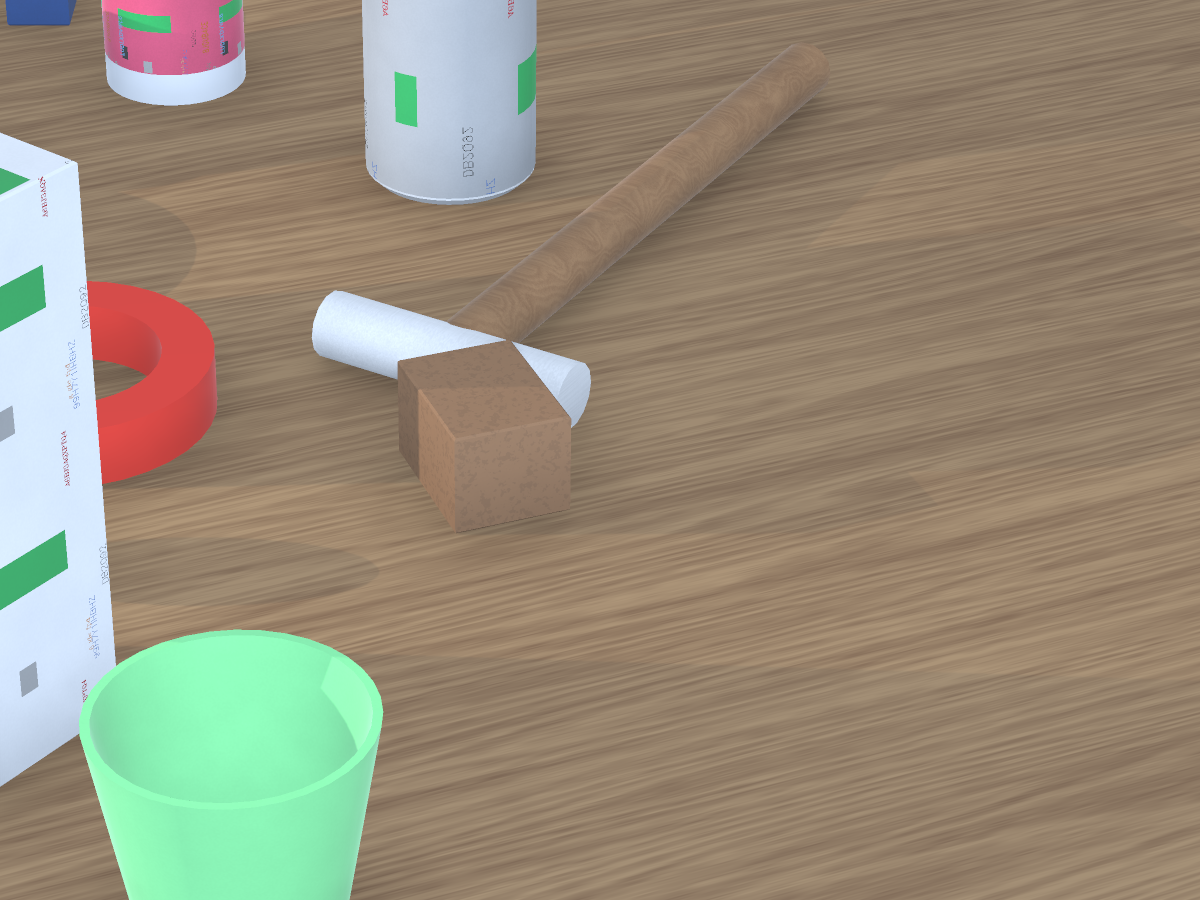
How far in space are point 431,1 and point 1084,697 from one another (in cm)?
43.2

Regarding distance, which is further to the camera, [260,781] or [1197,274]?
[1197,274]

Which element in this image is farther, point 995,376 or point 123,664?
point 995,376

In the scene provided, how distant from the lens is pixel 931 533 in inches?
46.58

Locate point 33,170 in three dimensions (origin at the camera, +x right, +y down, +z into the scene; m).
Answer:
(-0.169, -0.083, 0.972)

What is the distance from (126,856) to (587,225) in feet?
1.497

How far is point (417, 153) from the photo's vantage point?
1.382 m

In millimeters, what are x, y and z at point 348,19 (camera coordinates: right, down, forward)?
(-120, -206, 1559)

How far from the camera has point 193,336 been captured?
4.097 feet

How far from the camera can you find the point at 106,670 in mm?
1072

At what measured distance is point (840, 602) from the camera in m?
1.144

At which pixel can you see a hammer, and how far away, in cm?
[578,243], 131.8 cm

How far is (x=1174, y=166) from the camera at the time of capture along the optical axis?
4.723 feet

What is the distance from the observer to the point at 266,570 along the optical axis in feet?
3.792

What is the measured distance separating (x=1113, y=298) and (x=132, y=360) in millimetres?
399

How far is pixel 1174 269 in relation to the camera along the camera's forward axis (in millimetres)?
1358

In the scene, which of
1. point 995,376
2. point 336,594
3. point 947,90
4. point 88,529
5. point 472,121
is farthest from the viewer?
point 947,90

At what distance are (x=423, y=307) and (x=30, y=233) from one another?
0.363 metres
